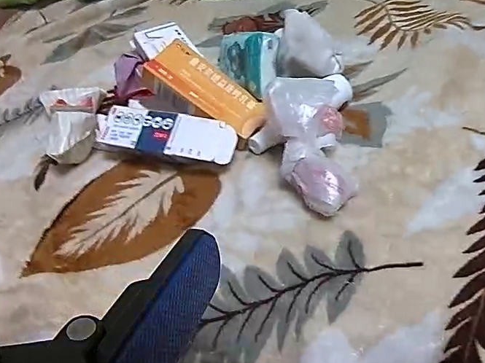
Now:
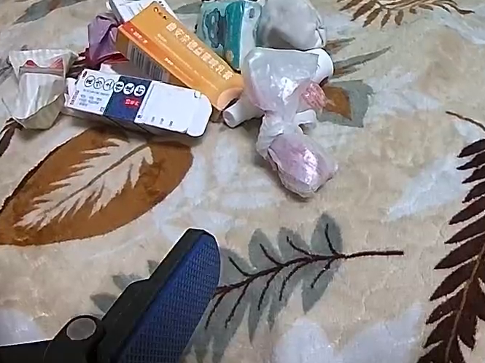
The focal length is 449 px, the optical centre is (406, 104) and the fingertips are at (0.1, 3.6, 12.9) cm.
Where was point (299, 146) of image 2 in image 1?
[321, 168]
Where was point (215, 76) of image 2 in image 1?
[239, 106]
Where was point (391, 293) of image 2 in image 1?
[411, 302]
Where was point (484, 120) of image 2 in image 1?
out of view
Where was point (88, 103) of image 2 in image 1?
[119, 137]
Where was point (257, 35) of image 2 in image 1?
[276, 65]
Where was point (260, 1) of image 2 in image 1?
[277, 33]
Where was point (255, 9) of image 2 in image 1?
[273, 41]
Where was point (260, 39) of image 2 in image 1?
[280, 69]
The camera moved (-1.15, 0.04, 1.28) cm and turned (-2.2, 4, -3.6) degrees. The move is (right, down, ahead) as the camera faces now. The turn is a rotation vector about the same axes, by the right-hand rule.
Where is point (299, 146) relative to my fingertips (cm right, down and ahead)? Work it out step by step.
Match in image 1: (321, 168)
Lens distortion: small
Corrected for the turn = (321, 168) rotated by (2.2, -4, 3.6) degrees = (285, 145)
Disparity in x = 285 - 299 = -14 px
Pixels from centre = 285 - 406 = -121 px
Depth = (focal length × move right - pixels from centre × move ahead) / disparity = (449 × (-1.15) - (-121) × 1.28) / (-14) = (-516.35 - (-154.88)) / (-14) = -361.47 / (-14) = 25.8 cm
Right of the camera = (x - centre x) × depth / focal length = (299 - 406) × 25.8 / 449 = -6.1 cm
Down from the camera = (y - centre y) × depth / focal length = (146 - 104) × 25.8 / 449 = 2.4 cm
Offset = (right, down, depth) - fingertips = (-6.1, 2.4, 25.8) - (0.1, 3.6, 12.9) = (-6.2, -1.2, 12.9) cm
Is that point where the fingertips would close? no
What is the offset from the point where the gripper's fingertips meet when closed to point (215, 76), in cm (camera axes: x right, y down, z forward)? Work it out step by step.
Match in image 1: (239, 106)
Lens distortion: too large to triangulate
Depth by eye ≈ 31.1 cm
Right of the camera ≈ -14.1 cm
Down from the camera ≈ -2.1 cm
Offset = (right, down, depth) - fingertips = (-14.1, -2.1, 31.1) - (0.1, 3.6, 12.9) = (-14.2, -5.7, 18.2) cm
Is that point where the fingertips would close? no
